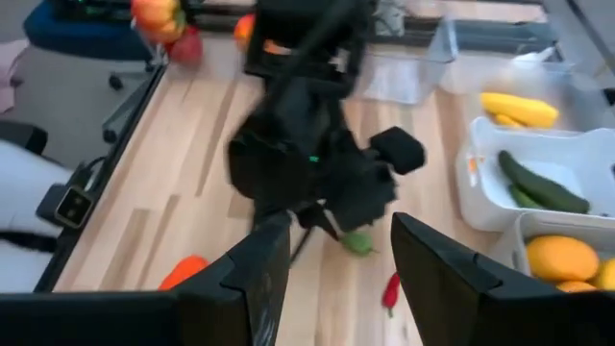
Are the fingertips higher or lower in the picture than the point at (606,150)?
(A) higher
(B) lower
B
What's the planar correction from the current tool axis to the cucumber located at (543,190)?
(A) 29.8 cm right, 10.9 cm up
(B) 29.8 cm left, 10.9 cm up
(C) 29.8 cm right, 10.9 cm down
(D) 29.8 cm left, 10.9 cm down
C
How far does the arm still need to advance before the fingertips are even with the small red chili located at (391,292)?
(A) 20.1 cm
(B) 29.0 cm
A
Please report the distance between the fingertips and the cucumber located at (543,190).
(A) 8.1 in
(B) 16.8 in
B
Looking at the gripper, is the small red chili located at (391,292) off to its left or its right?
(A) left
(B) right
B
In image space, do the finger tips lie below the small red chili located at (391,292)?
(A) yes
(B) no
B
